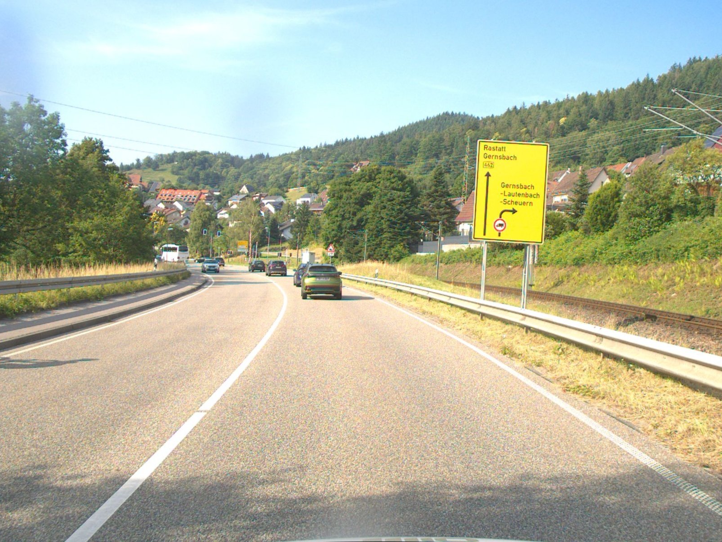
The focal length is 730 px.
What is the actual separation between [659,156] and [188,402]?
48.9 metres

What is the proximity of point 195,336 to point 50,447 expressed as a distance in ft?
31.1

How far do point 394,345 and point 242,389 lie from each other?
5.44m

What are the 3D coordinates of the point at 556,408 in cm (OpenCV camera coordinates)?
(214, 143, 793)

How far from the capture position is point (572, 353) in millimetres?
10657

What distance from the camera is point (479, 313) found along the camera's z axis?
18.8 metres

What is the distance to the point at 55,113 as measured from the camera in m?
49.4

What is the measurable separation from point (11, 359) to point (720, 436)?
10.3 metres

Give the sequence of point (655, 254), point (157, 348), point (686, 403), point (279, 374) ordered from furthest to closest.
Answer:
point (655, 254) > point (157, 348) > point (279, 374) > point (686, 403)

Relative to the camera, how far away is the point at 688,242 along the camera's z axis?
44.5 metres

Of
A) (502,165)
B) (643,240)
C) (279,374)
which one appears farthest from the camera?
(643,240)

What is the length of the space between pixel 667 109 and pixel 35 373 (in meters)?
22.6

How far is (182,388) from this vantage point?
9183 mm

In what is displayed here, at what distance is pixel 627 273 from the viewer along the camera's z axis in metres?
48.5

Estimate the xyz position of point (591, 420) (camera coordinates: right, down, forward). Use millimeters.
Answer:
(2344, 1453, 7362)

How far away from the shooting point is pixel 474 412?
305 inches

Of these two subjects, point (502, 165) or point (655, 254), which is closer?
point (502, 165)

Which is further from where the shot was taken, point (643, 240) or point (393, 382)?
point (643, 240)

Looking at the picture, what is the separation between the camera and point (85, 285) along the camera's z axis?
23.4m

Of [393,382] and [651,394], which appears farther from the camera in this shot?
[393,382]

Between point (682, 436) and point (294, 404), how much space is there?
4025 mm

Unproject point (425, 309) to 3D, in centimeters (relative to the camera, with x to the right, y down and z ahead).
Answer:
(207, 117, 2331)

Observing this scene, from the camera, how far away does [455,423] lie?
720cm
